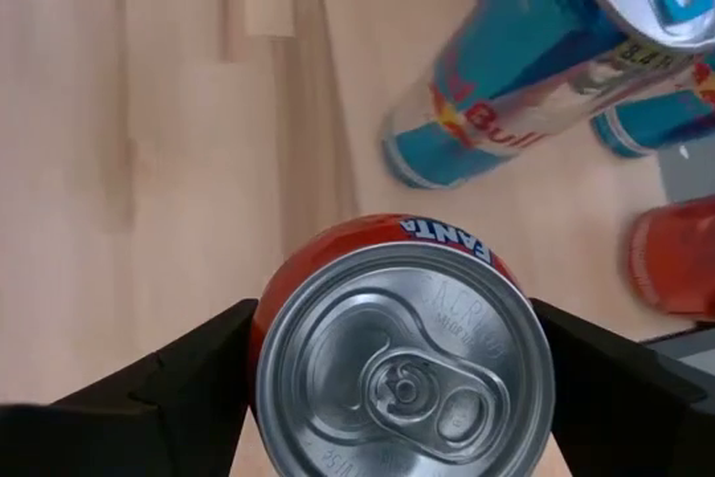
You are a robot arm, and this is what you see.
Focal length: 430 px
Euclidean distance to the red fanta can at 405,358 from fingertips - 1.1 inches
